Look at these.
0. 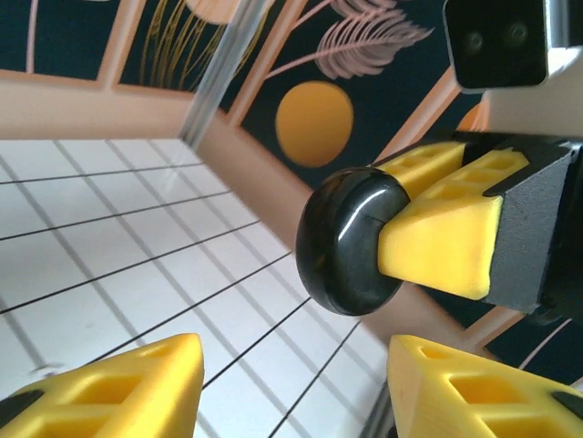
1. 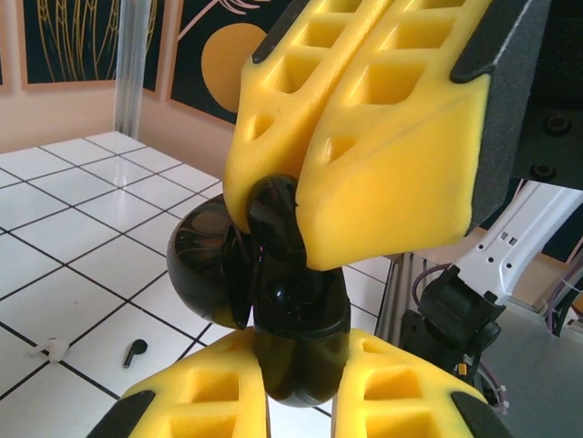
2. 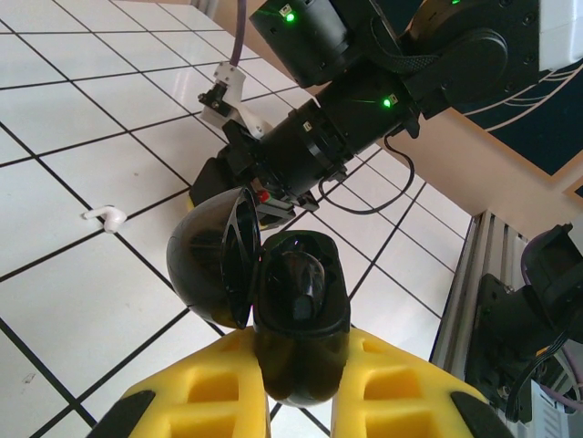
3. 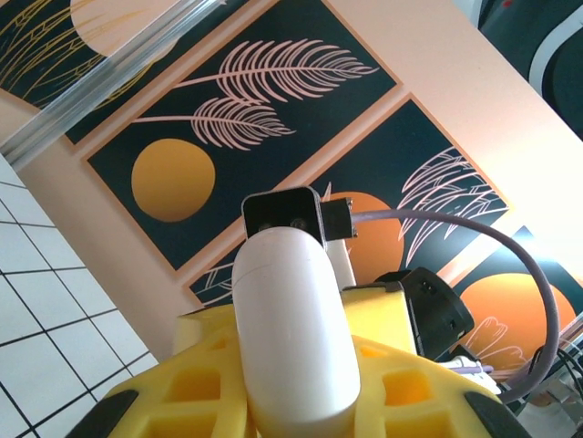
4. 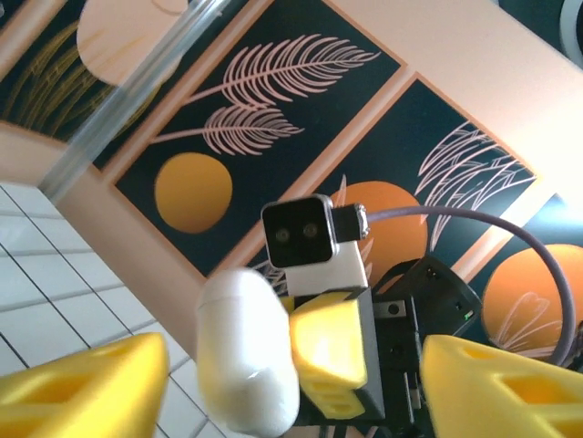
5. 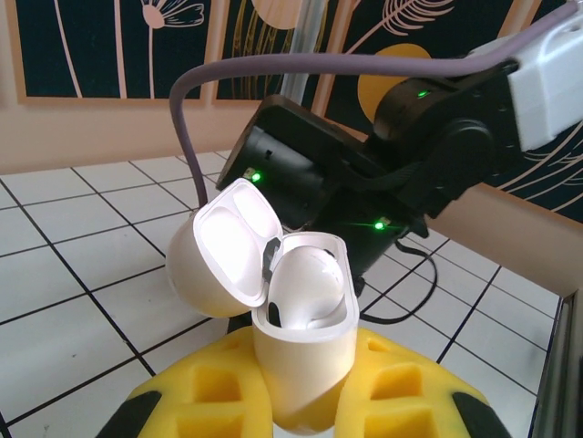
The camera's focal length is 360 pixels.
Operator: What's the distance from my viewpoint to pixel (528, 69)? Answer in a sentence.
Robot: Pixel (528, 69) sits about 18.2 cm away.
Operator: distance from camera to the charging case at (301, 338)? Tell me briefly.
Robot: 6.3 cm, roughly.
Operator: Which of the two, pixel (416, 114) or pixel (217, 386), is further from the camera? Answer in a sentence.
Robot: Pixel (416, 114), it's more distant.
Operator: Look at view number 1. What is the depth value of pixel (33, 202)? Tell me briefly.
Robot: About 54.0 cm.
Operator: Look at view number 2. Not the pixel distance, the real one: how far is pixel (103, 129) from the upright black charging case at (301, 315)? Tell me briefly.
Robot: Best guess: 39.2 cm.
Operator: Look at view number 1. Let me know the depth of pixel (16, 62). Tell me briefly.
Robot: Roughly 60.2 cm.
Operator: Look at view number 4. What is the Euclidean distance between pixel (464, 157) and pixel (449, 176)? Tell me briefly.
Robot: Approximately 4.7 cm.
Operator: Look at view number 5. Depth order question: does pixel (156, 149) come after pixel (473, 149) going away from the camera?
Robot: yes
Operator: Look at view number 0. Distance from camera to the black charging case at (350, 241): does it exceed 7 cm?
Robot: yes
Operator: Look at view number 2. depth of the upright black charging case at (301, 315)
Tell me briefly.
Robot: 6.9 cm, roughly.
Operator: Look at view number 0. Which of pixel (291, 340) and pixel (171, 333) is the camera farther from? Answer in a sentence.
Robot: I think pixel (291, 340).
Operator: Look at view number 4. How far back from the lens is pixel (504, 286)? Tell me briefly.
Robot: 70.1 cm or so.
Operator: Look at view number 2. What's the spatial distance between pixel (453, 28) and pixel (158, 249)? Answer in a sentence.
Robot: It comes to 27.0 cm.
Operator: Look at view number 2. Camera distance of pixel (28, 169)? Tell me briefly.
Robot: 31.1 cm from the camera.
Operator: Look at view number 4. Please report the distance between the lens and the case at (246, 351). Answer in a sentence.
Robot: The depth is 9.6 cm.
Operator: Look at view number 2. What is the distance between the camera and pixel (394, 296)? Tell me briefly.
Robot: Looks like 40.1 cm.
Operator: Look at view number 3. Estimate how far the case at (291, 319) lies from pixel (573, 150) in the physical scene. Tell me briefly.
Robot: About 90.5 cm.
